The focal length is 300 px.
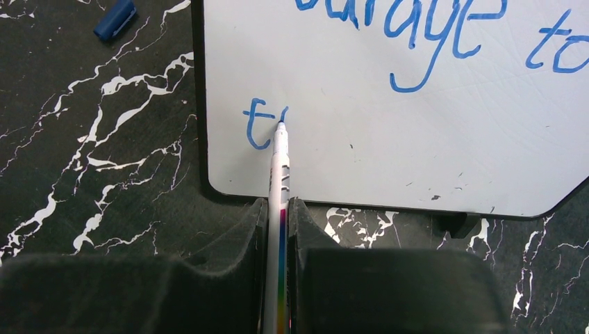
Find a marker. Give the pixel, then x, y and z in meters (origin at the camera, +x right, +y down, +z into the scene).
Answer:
(281,162), at (-0.007, -0.004, 0.156)

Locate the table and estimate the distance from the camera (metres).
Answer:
(105, 175), 0.234 metres

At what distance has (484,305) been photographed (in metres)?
0.030

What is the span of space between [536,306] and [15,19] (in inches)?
20.70

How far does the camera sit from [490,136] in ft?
0.660

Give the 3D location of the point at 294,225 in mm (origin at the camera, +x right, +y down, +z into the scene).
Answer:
(0, 20, 107)

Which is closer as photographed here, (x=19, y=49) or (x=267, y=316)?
(x=267, y=316)

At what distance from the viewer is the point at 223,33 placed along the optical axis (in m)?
0.150

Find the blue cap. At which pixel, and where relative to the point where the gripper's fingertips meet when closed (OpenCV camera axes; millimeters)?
(114, 17), offset (-141, -144, 96)

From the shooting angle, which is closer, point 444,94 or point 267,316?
point 267,316

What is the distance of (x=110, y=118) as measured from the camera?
241mm

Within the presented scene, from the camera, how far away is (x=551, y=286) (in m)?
0.296

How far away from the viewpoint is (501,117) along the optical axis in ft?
0.625

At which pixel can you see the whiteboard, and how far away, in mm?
[417, 154], 209 mm

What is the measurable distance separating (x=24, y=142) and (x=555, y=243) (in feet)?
1.602

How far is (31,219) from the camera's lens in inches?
8.63

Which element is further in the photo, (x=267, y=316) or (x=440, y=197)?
(x=440, y=197)

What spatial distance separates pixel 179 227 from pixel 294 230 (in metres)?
0.166

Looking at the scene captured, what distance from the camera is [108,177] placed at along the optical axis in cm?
23.4

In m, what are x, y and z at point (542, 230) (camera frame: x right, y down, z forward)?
(0.253, 0.062, 0.304)

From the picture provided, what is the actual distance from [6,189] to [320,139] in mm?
232
